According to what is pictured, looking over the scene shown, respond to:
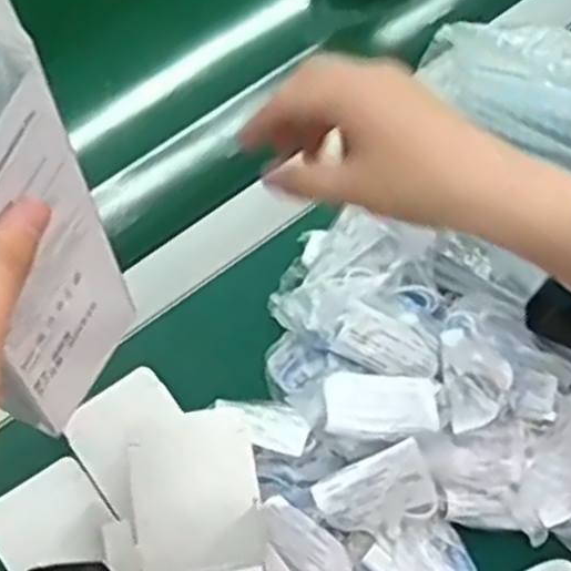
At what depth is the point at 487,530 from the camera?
21.78 inches

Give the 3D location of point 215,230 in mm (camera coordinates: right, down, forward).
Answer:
(-56, -43, 676)

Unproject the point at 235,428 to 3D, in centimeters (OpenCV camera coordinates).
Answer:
(-2.8, 8.1, 47.2)

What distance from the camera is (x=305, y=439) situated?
0.533 metres

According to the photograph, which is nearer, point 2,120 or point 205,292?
point 2,120

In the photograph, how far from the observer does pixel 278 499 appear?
0.518 meters

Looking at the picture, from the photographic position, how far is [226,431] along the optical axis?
0.468 meters

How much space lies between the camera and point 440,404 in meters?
0.538

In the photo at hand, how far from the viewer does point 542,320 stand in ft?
1.416

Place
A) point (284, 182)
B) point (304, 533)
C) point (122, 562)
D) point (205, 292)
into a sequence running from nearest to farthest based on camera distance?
point (284, 182) → point (122, 562) → point (304, 533) → point (205, 292)

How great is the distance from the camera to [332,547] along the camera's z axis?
0.522m

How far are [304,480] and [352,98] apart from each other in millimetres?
266

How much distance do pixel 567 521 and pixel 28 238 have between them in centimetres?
42.4

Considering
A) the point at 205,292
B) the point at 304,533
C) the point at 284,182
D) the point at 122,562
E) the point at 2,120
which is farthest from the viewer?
the point at 205,292

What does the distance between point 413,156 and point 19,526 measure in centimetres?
31.5

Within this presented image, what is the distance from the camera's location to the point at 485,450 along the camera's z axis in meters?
0.540

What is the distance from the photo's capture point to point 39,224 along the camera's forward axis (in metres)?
0.268

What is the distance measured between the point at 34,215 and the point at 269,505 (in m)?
0.305

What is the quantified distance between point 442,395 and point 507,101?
7.39 inches

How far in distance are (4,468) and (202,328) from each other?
0.556ft

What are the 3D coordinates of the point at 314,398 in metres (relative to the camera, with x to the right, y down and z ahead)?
(0.017, 0.071, 0.525)

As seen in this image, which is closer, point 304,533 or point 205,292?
point 304,533
